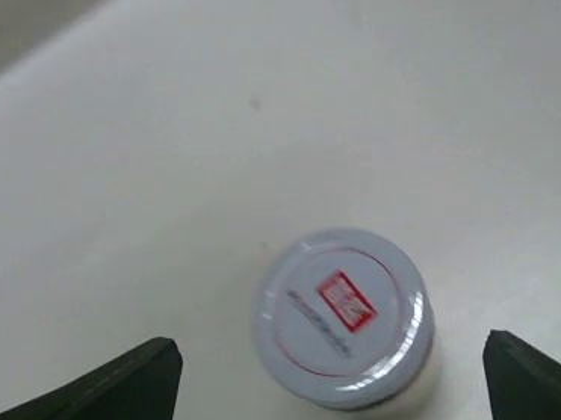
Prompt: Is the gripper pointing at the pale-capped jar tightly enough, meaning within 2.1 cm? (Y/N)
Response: N

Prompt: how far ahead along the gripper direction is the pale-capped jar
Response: 3.6 cm

